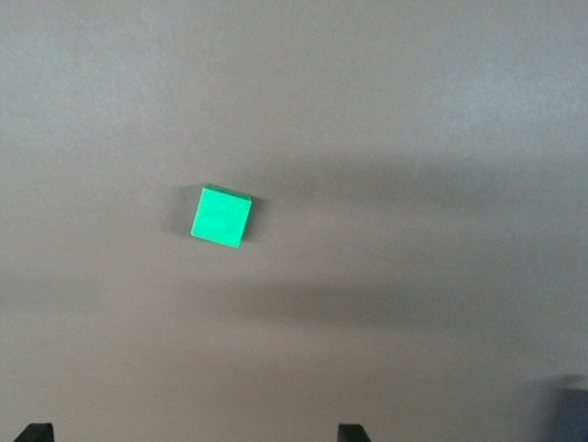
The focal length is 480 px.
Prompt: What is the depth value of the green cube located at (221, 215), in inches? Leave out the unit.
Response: 13.8

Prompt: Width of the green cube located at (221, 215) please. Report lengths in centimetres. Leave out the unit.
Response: 3.6

